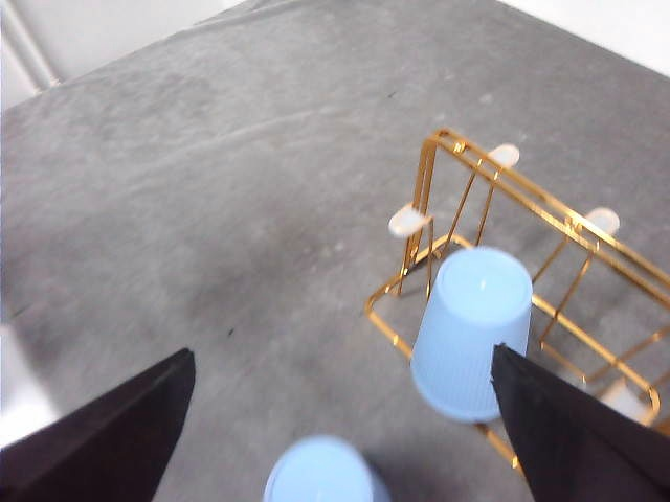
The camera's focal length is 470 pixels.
Could you estimate how far point (364, 395) is from the camera? [mm] Answer in JSON.
Answer: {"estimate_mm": 398}
In this picture, how far from the camera is point (247, 318)? [mm] Answer in JSON.
Answer: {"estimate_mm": 446}
Please tell me the depth of point (630, 290) as seen from the camera. [mm] Answer in JSON.
Answer: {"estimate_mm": 444}
is point (139, 284) nearer to camera compared to point (27, 105)
Answer in JSON.
Answer: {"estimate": true}
So how far away from us is point (521, 432) in this picture? [mm] Answer in JSON.
Answer: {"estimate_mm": 105}
